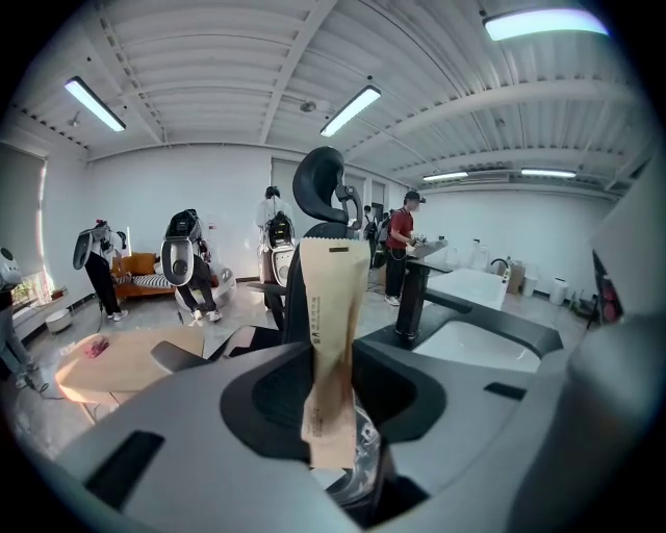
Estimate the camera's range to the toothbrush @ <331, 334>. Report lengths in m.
Its depth is about 0.098 m.
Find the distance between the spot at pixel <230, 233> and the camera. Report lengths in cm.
It's 258.5 cm away.
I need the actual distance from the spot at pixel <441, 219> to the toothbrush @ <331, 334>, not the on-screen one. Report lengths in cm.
Around 526.4 cm.
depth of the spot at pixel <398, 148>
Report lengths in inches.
104.4 in from the camera.
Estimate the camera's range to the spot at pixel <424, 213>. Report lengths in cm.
It's about 442.0 cm away.
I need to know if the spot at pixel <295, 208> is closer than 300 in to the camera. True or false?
true
